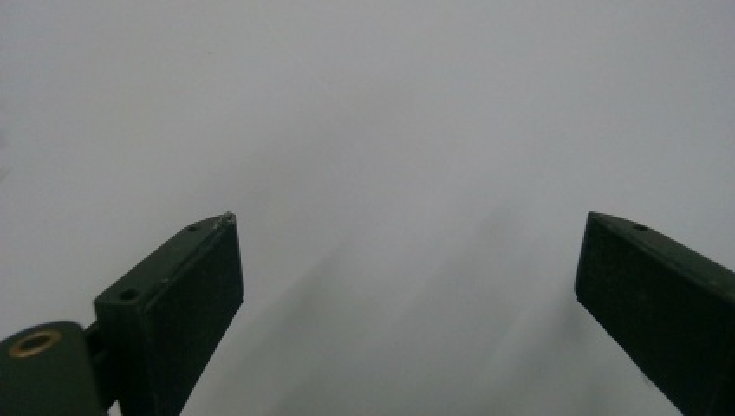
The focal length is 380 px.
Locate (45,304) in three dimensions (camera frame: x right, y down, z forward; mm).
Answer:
(-113, 34, 131)

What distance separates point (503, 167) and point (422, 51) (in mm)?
69

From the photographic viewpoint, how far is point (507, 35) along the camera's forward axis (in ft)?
0.555

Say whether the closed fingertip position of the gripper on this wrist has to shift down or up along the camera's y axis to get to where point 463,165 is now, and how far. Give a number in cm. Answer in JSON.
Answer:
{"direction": "up", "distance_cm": 2.3}

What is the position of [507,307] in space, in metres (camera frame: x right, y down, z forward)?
(0.043, 0.031, 0.115)

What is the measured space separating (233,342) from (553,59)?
16.7cm

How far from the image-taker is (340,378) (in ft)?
0.363

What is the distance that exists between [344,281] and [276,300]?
0.023 metres

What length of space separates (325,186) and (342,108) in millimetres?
38

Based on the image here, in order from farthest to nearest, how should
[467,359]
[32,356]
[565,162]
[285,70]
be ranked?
[285,70] > [565,162] > [467,359] > [32,356]

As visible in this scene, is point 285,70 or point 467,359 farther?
point 285,70

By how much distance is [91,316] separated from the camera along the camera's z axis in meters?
0.128

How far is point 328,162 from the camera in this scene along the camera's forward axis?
5.79 inches

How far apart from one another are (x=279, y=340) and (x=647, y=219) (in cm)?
12.6

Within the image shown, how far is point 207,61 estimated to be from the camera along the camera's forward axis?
0.181 meters

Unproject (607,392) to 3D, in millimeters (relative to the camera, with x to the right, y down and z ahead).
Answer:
(65, 50, 102)

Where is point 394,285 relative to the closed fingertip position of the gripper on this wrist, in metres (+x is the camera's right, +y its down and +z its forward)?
(-0.001, 0.018, 0.009)

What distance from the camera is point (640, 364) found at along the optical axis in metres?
0.079

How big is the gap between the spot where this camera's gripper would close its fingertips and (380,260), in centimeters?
1.7

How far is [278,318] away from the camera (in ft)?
0.397

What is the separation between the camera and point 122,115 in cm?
17.0

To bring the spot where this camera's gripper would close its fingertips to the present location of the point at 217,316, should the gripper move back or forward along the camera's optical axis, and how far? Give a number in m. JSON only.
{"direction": "back", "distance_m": 0.034}

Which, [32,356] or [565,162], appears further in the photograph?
[565,162]

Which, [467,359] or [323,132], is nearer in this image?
[467,359]

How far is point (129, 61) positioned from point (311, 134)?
111 millimetres

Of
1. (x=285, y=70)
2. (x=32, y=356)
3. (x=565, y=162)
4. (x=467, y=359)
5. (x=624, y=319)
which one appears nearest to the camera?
(x=32, y=356)

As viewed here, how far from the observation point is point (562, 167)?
13.6 cm
